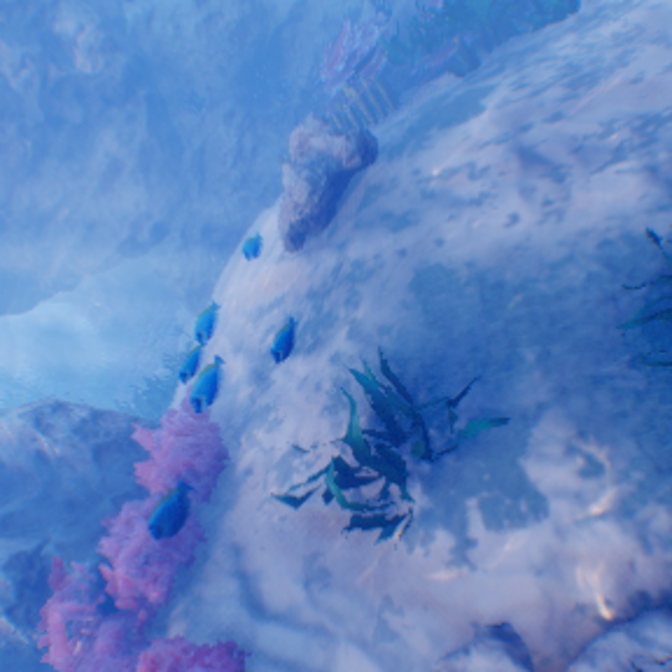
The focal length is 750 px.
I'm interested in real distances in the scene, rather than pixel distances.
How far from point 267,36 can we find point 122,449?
31.5ft

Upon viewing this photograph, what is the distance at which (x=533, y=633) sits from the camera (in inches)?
232

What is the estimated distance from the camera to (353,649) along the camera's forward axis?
6547 millimetres

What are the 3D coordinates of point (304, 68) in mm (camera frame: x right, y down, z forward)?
(-660, -5520, 15926)

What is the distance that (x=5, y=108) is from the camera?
14.3m

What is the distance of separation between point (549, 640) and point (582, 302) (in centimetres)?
300

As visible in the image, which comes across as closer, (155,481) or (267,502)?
(267,502)

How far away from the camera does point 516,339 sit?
706 cm

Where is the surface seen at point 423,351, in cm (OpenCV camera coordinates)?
(89, 18, 757)

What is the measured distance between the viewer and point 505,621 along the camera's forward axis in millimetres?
6030

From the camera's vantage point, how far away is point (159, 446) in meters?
9.72

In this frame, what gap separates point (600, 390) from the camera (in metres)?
6.40

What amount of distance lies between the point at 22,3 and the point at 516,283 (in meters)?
11.5

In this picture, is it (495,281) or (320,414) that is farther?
(320,414)

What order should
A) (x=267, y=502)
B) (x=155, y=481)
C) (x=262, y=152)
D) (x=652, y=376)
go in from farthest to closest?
(x=262, y=152) → (x=155, y=481) → (x=267, y=502) → (x=652, y=376)

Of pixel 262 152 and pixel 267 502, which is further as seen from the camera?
pixel 262 152

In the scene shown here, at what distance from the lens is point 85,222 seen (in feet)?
53.3

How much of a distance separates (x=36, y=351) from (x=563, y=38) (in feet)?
86.0

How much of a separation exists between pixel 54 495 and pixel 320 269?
5346 mm

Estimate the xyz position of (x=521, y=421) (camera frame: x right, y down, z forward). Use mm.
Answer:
(1664, 785, 6676)

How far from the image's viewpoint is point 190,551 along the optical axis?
8317 mm

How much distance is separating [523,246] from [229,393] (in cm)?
454

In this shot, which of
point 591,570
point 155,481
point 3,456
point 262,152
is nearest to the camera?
point 591,570
